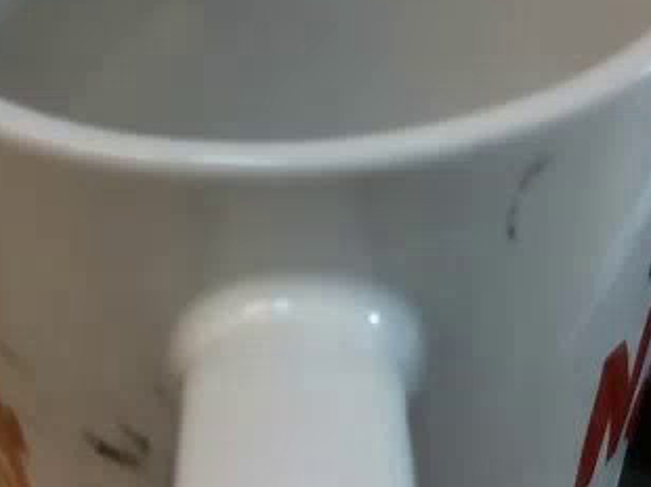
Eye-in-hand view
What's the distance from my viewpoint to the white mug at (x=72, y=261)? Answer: 9.7 centimeters.
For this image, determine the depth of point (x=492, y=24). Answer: 15.4 centimeters.
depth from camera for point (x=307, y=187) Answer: 8.8 centimeters.
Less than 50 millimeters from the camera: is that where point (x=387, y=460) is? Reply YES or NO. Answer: NO.
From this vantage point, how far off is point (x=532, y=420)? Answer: 11.7 centimeters.
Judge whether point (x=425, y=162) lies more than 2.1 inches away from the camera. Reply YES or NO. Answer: YES.
